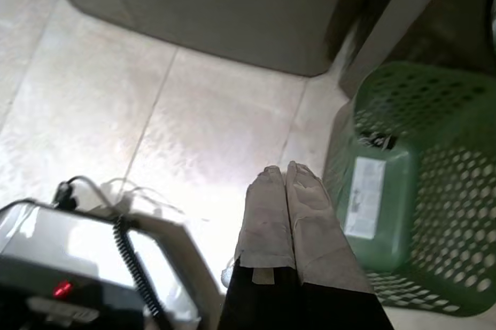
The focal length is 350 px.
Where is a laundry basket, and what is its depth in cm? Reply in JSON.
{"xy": [435, 178], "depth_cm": 77.6}
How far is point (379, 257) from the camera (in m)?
0.851
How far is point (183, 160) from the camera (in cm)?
87.8
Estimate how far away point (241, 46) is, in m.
0.806
